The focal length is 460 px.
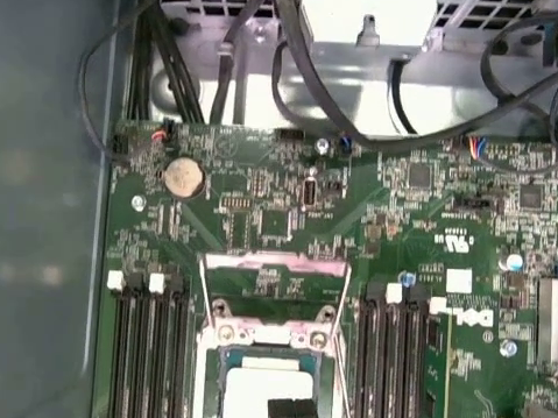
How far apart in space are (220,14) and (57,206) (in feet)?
0.454

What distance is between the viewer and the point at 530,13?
0.241 meters

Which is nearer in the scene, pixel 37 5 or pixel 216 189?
pixel 37 5

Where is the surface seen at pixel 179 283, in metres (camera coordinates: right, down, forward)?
(-0.048, 0.036, 0.219)

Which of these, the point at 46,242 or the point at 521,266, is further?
the point at 521,266

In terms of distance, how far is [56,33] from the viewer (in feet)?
0.614

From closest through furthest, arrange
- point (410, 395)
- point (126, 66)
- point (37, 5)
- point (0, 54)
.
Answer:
point (0, 54) < point (37, 5) < point (410, 395) < point (126, 66)

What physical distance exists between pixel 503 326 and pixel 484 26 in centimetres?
16.0

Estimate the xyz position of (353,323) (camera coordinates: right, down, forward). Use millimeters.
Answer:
(38, 58, 235)

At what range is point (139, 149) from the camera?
24.4 centimetres

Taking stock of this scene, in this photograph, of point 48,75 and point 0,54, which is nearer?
point 0,54

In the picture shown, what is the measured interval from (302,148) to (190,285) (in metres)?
0.092

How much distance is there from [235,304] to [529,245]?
0.155 metres

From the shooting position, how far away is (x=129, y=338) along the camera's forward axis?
0.757ft

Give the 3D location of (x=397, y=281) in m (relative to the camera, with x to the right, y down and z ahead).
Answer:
(0.061, 0.037, 0.238)

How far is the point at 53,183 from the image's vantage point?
0.620 feet

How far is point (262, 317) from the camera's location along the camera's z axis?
23.5 centimetres

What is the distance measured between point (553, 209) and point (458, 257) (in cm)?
5.6

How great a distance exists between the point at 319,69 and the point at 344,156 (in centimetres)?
5.6

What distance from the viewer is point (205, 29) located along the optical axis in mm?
270

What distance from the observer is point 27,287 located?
17.2 centimetres

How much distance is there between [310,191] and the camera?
0.754 ft

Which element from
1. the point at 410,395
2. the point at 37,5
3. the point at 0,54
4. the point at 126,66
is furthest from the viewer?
the point at 126,66
